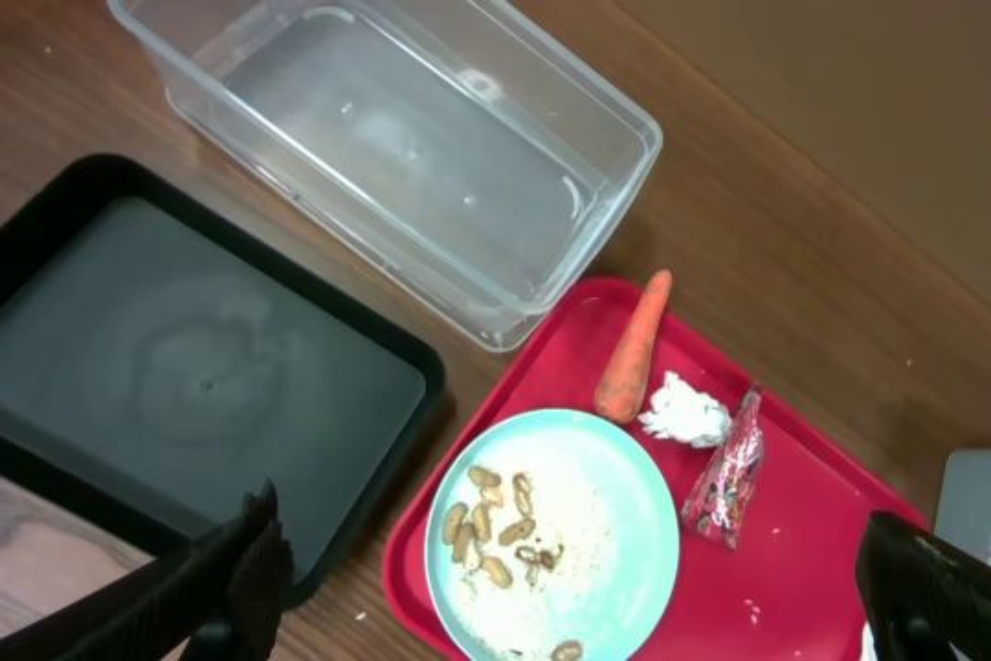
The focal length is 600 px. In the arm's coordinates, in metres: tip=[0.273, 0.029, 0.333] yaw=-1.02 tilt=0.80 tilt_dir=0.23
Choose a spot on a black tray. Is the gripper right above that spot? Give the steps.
Black tray: pixel (188, 375)
Where the gripper would land: (417, 516)
Offset right in the image: about -0.154 m
Offset up in the image: about 0.088 m
Image right, in the arm's axes = (cos(yaw), sin(yaw)) = (cos(-1.02), sin(-1.02)) = (0.523, -0.852)
Image up, in the arm's axes = (-sin(yaw), cos(yaw)) = (0.852, 0.523)
Move = offset right * image right + offset up * image up = -0.154 * (0.523, -0.852) + 0.088 * (0.852, 0.523) = (-0.006, 0.177) m
Goal = tip + move = (0.273, 0.029) + (-0.006, 0.177) = (0.267, 0.206) m
Length of the move = sqrt((-0.006)^2 + 0.177^2) = 0.177 m
Lined up (within 0.02 m)? 0.177 >= 0.02, so no
